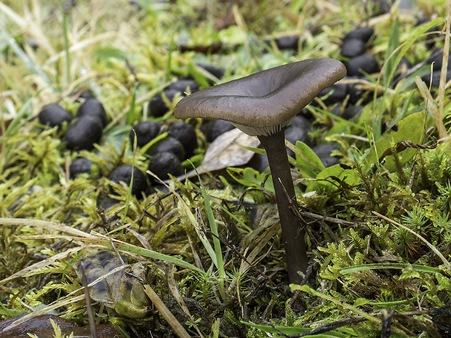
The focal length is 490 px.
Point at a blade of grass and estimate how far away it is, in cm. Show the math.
Location: (214, 237)
Opposite edges: (193, 164), (226, 298)
Size in pixels = sqrt((226 - 193)^2 + (298 - 164)^2) = 138 px
Actual size ≈ 4.0 cm
Depth = focal length * actual size / size in pixels = 490 * 4.0 / 138 = 14.2 cm
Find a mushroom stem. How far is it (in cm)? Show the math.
Location: (286, 205)
Opposite edges: (273, 134), (299, 282)
Size in pixels = sqrt((299 - 273)^2 + (282 - 134)^2) = 150 px
Actual size ≈ 4.4 cm
Depth = focal length * actual size / size in pixels = 490 * 4.4 / 150 = 14.4 cm
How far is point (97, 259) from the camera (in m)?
0.154
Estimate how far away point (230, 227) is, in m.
0.163
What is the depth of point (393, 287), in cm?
13.1
